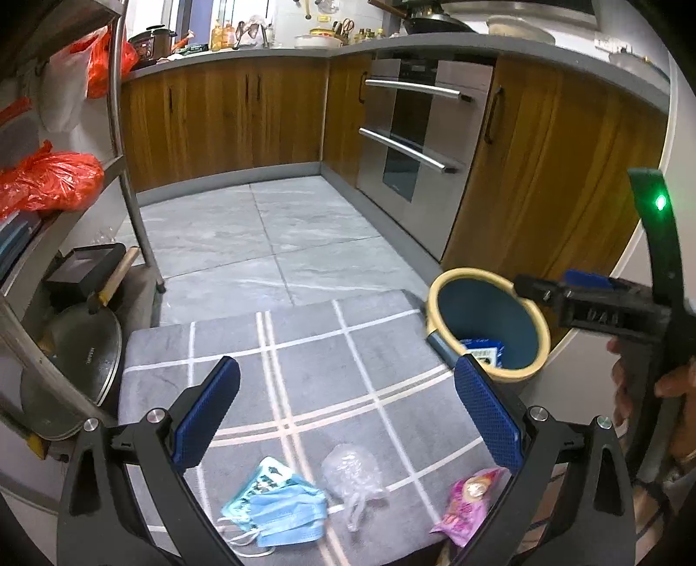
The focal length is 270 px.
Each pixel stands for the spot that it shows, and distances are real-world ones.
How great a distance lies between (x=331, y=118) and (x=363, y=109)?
36.2 centimetres

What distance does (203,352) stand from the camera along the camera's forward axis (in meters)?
0.35

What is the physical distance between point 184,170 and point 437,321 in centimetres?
145.2

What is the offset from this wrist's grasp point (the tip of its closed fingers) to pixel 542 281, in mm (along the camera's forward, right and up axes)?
(17, 137, 37)

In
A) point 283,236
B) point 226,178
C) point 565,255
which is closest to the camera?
point 565,255

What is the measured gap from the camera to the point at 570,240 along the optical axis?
1.258 ft

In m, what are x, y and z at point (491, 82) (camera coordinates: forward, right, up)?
(0.417, 0.344, 0.477)

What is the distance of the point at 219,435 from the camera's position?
269 mm

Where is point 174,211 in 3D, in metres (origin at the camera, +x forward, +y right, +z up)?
(1.137, -0.876, 0.382)

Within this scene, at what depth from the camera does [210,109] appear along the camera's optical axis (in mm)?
1017

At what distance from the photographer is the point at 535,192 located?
433mm

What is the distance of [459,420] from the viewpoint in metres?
0.31

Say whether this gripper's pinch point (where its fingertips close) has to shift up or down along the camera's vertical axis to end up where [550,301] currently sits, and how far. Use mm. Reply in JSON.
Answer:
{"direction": "up", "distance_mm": 25}

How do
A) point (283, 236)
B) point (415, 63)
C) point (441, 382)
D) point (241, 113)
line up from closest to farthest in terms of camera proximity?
point (441, 382) < point (415, 63) < point (283, 236) < point (241, 113)

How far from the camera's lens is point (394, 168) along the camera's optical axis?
0.88m

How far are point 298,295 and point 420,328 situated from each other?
1.475ft

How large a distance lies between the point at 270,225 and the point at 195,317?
54.2 centimetres

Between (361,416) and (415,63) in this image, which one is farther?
(415,63)

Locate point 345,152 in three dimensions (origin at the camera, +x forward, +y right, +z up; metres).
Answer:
(1.194, 0.003, 0.652)

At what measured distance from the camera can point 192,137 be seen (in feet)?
3.52

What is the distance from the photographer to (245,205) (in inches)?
47.59

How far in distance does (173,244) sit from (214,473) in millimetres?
981

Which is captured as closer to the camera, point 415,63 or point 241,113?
point 415,63

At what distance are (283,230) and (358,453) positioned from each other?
37.49 inches

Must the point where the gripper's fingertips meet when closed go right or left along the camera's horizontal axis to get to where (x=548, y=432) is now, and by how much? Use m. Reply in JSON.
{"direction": "right", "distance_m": 0.060}

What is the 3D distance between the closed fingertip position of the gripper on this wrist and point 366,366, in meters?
0.26
